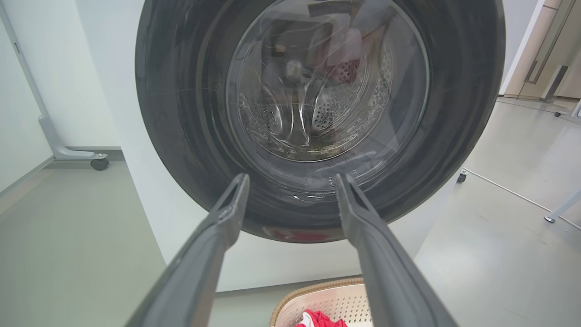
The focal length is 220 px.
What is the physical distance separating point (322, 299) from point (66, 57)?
1111 mm

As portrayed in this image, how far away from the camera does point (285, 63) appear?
11.88 inches

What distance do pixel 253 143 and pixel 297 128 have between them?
0.08m

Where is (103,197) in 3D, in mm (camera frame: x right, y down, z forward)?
(-655, 87, 749)

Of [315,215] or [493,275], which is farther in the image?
[493,275]

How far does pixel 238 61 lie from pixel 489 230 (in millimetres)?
1088

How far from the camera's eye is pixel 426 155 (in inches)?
14.19

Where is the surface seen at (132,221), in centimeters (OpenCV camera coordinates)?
(-49.8, 15.3, 68.0)

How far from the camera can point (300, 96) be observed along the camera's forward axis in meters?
0.34

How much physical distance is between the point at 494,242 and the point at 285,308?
86.7 cm

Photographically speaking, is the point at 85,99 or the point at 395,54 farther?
the point at 85,99

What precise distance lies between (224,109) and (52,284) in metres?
0.63

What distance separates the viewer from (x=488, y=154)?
4.820 feet

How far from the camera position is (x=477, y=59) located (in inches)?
10.83

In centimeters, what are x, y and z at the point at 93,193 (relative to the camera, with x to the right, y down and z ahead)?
(-70.7, 7.3, 76.2)

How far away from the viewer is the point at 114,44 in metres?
0.24

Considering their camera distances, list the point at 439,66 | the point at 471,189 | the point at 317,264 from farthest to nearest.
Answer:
the point at 471,189
the point at 317,264
the point at 439,66

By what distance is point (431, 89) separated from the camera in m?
0.32

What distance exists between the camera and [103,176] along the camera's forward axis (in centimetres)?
84.7

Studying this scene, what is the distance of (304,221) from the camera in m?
0.39

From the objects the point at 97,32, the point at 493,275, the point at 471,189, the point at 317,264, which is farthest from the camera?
the point at 471,189

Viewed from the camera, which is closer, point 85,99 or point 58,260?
point 58,260

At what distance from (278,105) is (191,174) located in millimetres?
163
